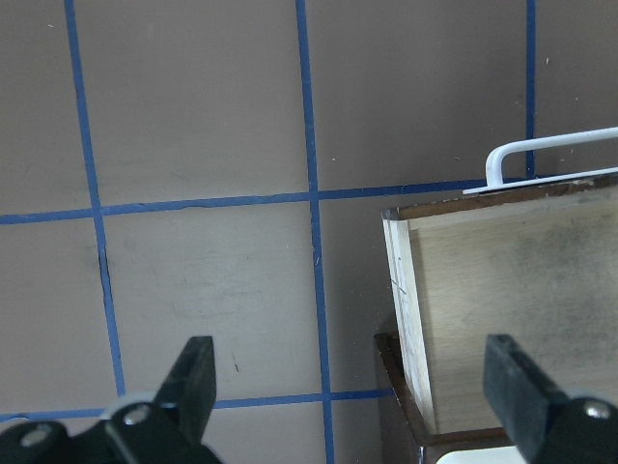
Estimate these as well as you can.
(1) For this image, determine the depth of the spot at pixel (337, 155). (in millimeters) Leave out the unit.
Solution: 492
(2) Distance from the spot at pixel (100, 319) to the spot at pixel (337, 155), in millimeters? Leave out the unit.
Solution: 326
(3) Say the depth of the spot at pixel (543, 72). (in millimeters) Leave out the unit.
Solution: 482
